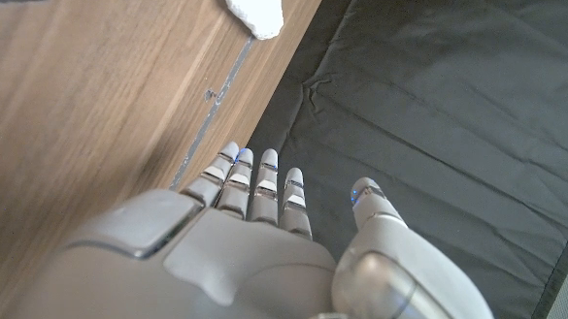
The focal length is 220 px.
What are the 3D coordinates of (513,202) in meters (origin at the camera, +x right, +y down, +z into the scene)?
(0.573, 0.100, 0.530)

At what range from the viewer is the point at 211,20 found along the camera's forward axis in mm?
192

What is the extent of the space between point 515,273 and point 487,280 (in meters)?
0.071

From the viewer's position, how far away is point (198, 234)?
63 millimetres

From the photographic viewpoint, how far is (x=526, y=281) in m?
0.521

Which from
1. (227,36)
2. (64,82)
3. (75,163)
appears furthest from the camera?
(227,36)

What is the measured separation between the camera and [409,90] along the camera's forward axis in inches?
21.47

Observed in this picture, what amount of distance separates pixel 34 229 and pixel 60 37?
0.337 feet

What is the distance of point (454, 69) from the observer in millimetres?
547

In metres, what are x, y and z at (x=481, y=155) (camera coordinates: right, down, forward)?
(0.491, -0.008, 0.535)

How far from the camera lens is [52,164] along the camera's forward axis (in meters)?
0.119

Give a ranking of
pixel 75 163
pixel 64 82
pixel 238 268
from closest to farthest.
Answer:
1. pixel 238 268
2. pixel 64 82
3. pixel 75 163

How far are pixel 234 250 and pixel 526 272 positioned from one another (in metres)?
0.810

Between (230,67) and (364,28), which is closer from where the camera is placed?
(230,67)

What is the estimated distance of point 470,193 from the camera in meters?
0.530

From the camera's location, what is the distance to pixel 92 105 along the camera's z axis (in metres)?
0.126

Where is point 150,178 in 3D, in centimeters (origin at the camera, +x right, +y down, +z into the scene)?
(-13.2, 1.8, 21.5)

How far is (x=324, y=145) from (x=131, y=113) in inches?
16.98

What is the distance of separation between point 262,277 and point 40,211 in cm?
14.9

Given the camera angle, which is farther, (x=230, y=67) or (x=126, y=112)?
(x=230, y=67)

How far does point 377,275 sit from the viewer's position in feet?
0.167

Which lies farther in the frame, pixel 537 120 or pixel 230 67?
pixel 537 120
